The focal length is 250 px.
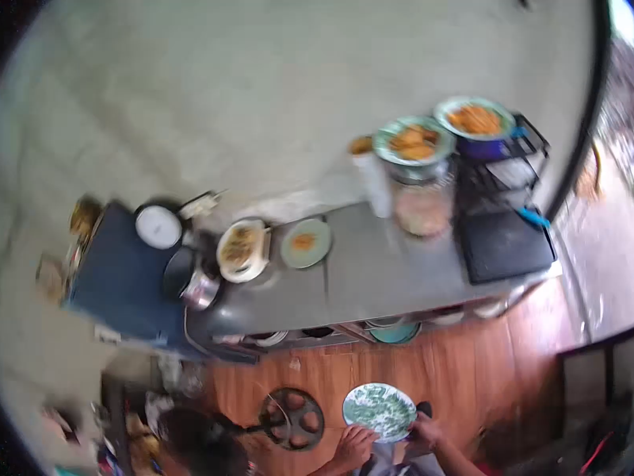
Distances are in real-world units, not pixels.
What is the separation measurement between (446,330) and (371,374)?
52.8cm

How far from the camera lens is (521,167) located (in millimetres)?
553

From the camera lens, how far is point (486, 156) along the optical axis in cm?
55.7

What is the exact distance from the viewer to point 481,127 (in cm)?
45.9

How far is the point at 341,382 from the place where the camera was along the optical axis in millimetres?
1327

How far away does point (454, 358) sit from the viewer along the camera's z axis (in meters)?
1.131

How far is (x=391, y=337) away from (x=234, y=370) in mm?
1260

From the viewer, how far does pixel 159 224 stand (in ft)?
3.061

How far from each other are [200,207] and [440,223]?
2.906 ft

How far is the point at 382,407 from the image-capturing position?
0.569 metres

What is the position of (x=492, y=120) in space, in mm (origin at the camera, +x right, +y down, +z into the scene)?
(439, -304, 449)

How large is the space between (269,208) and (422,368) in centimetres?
120.5

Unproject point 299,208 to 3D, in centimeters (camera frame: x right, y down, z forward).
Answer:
(-7.2, -12.1, 101.5)

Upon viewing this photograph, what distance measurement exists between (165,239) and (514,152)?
139.7 cm

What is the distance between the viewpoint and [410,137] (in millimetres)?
567

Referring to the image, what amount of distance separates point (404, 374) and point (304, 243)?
0.993m

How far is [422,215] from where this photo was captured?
69.3cm

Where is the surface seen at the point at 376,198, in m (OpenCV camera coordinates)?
(0.198, -0.133, 0.787)
